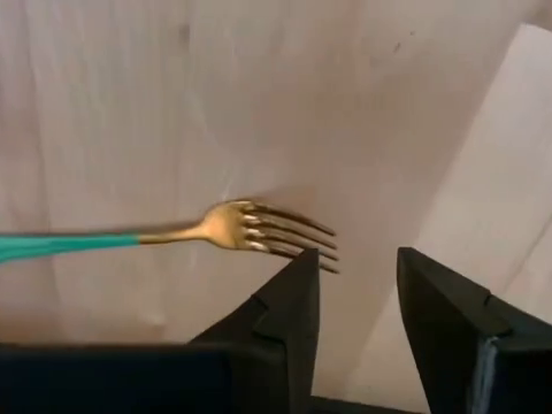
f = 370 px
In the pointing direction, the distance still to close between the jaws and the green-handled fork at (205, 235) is 3.8 centimeters.
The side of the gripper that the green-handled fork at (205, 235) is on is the left.
